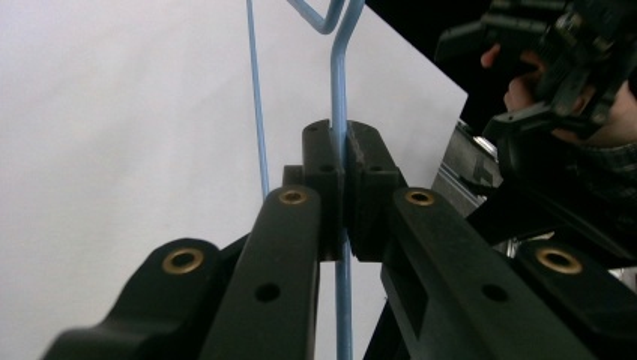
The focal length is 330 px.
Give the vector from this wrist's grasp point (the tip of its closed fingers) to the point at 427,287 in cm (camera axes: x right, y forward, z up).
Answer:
(1.4, -5.3, -2.3)

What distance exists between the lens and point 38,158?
224 mm

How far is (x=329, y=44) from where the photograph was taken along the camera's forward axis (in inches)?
17.28

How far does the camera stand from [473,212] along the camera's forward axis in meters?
0.543

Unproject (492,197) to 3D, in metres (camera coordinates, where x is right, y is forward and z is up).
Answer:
(0.269, 0.503, -0.026)

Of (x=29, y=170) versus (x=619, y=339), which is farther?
(x=29, y=170)

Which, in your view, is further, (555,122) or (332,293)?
(332,293)

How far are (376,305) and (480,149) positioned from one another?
1.577 metres

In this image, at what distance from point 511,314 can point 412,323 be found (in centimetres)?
2.5

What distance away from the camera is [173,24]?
33.2 cm

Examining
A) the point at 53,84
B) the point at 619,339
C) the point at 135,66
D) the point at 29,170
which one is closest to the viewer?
the point at 619,339

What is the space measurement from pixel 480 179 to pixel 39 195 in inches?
63.81

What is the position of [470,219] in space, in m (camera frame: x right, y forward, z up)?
(0.257, 0.548, -0.067)

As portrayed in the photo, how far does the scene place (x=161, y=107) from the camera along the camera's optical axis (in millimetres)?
284

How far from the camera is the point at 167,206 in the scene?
250mm

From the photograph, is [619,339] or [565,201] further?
[565,201]

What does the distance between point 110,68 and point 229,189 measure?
0.147 metres

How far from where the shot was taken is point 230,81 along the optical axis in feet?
1.090

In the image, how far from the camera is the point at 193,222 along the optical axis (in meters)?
0.252

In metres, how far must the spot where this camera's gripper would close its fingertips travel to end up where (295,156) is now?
0.222

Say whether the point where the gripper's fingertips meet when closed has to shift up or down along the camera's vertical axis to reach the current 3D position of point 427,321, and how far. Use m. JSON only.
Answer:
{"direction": "down", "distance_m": 0.029}

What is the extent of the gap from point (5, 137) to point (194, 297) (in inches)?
10.42

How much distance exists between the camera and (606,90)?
0.231 m

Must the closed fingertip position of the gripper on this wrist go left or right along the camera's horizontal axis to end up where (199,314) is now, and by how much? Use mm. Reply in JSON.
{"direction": "left", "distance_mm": 22}

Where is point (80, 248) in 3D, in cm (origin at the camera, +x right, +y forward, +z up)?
(-15.6, 21.2, -4.5)

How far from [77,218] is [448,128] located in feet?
1.468

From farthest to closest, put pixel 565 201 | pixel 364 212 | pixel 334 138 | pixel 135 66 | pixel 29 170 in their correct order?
1. pixel 565 201
2. pixel 135 66
3. pixel 29 170
4. pixel 334 138
5. pixel 364 212
